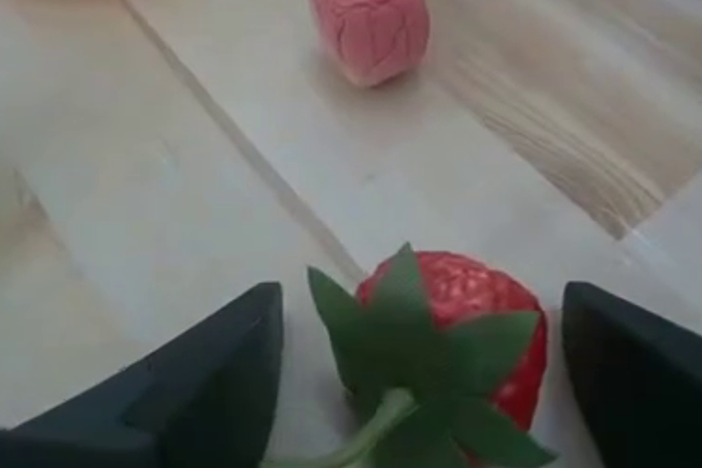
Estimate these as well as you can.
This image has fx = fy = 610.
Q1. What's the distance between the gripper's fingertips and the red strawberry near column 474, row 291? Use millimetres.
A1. Around 28 mm to the red strawberry near column 474, row 291.

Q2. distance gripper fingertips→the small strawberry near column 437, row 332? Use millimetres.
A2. It measures 30 mm.

